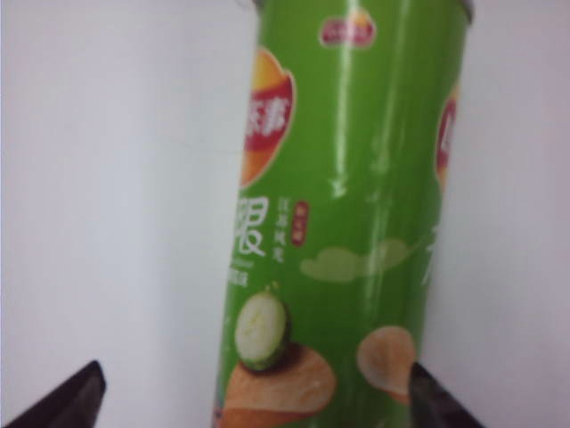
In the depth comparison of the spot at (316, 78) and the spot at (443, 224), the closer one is the spot at (316, 78).
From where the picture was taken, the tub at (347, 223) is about 0.106 m away.
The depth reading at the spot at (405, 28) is 0.104 m.
